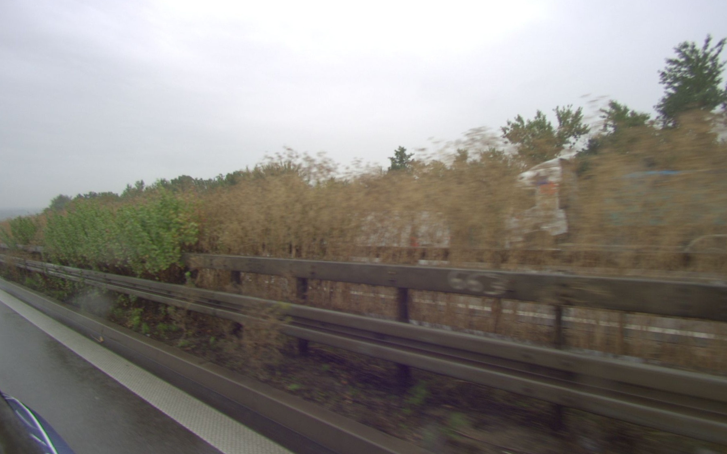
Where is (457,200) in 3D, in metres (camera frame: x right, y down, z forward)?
(0.78, -0.21, 3.38)

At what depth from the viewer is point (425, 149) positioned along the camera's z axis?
428 cm

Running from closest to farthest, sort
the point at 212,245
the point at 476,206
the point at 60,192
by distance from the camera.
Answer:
the point at 476,206
the point at 212,245
the point at 60,192

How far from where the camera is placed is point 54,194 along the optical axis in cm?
938

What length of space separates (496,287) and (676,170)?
4.57 feet

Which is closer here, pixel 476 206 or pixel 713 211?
pixel 713 211

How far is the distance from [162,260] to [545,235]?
4.96m

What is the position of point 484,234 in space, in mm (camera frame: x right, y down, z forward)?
(1002, 65, 3352)

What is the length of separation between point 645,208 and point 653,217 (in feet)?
0.51

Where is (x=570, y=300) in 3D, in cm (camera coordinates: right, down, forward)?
(128, 44, 250)

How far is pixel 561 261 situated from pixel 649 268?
55 centimetres

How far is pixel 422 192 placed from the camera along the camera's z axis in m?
3.68

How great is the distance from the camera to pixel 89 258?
8.33m

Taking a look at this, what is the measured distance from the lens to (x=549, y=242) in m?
3.36

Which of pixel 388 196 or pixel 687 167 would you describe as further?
pixel 388 196

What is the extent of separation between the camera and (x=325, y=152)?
4.92 metres

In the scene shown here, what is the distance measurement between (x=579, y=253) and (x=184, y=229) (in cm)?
513

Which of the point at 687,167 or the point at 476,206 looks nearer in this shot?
the point at 687,167

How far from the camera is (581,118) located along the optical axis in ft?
11.2

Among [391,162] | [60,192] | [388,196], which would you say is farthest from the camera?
[391,162]

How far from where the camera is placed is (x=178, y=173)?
605cm

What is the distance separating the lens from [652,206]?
100 inches

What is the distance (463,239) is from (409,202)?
0.56 metres
